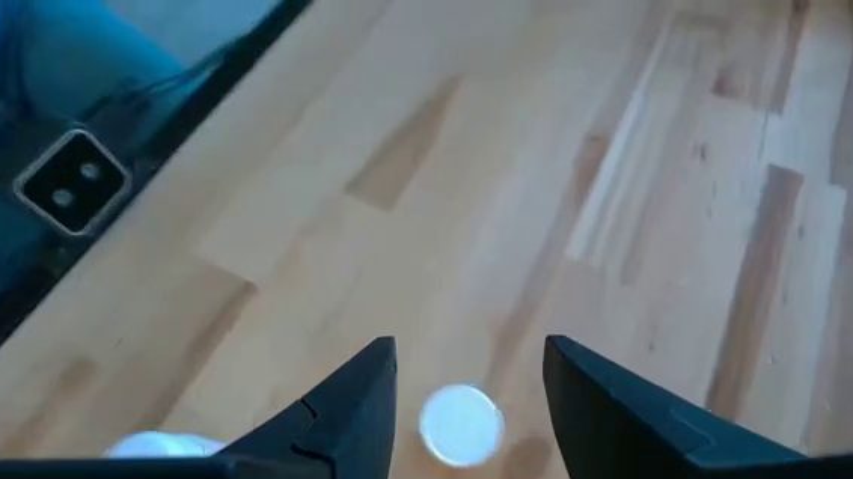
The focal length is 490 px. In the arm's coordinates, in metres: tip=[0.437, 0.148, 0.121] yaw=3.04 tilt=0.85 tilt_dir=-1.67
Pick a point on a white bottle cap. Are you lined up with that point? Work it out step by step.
White bottle cap: at (461, 425)
Where the gripper would land, going straight down: (462, 412)
Gap right in the picture: about -0.001 m
Gap up in the picture: about -0.004 m
Picture right, in the arm's axes = (cos(yaw), sin(yaw)) = (cos(3.04), sin(3.04)) = (-0.995, 0.101)
Picture up, in the arm's axes = (-sin(yaw), cos(yaw)) = (-0.101, -0.995)
Move = gap right * picture right + gap up * picture up = -0.001 * (-0.995, 0.101) + (-0.004) * (-0.101, -0.995) = (0.001, 0.004) m
Goal = tip + move = (0.437, 0.148) + (0.001, 0.004) = (0.438, 0.152) m
Length of the move = sqrt(0.001^2 + 0.004^2) = 0.004 m
Lined up (within 0.02 m)? 0.004 < 0.02, so yes
